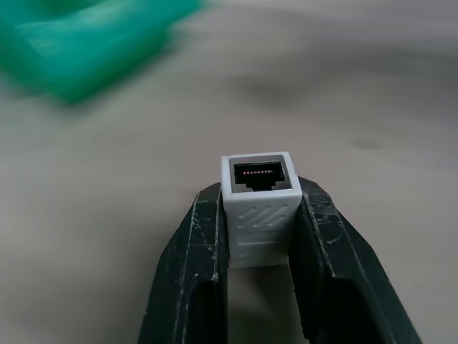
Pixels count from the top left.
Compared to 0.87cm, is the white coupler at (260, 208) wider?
Yep
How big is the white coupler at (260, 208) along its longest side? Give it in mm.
35mm
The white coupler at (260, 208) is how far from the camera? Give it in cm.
7.3cm
